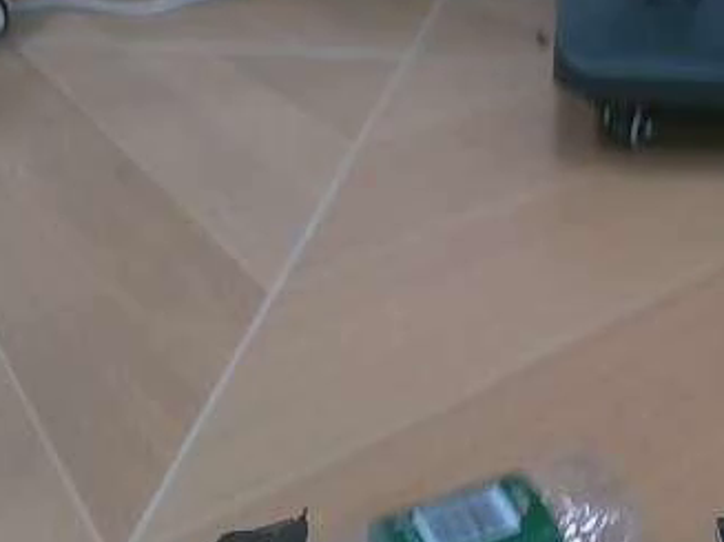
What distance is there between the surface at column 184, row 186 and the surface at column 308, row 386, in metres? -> 0.247
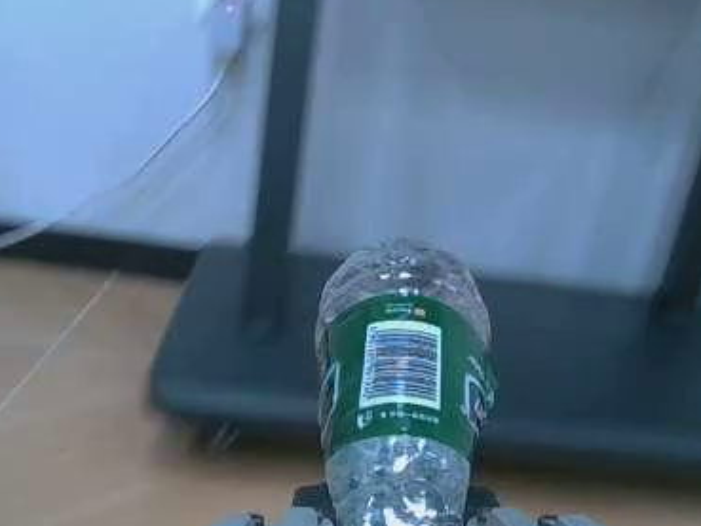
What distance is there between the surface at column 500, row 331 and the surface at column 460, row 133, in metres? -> 0.309
